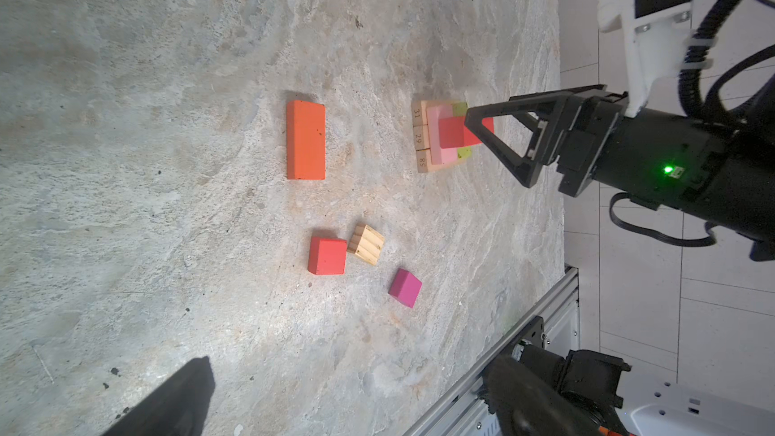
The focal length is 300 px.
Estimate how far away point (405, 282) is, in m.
0.334
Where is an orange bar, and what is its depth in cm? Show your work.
Pixel: (305, 114)
Opposite edges: (287, 140), (325, 140)
Size in the image = 325 - 287 = 38 px
Actual size ~ 3.2 cm
Distance from the camera = focal length * actual size / size in the image = 300 * 3.2 / 38 = 25.3 cm
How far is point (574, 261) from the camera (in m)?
0.702
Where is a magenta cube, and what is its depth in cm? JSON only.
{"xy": [404, 290], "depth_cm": 33.3}
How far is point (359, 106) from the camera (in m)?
0.299
